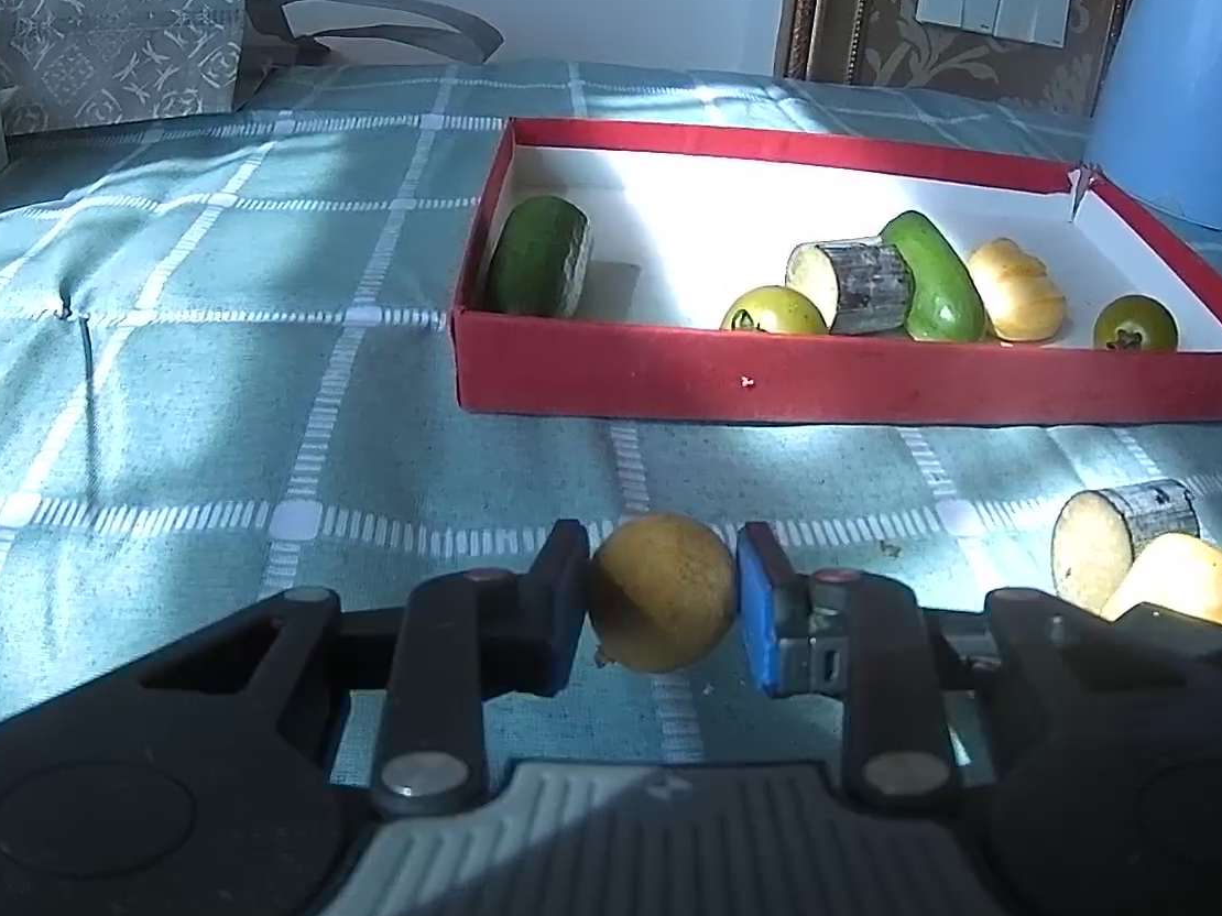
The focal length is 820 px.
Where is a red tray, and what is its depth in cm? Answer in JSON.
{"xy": [859, 390], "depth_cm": 24.1}
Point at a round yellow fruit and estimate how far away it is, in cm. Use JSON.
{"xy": [663, 607], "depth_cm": 12.8}
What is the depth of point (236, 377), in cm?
23.4
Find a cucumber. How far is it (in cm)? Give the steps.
Position in the image: (539, 271)
Opposite edges: (494, 248), (587, 263)
Apparent size = √((587 − 494)² + (263 − 248)²) = 94 px
Real size ≈ 3.1 cm
Distance from the camera = focal length × real size / apparent size = 820 × 3.1 / 94 = 27.0 cm
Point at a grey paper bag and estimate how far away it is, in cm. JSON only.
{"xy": [88, 26], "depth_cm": 38.9}
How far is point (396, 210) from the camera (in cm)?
35.5
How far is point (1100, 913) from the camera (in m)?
0.040
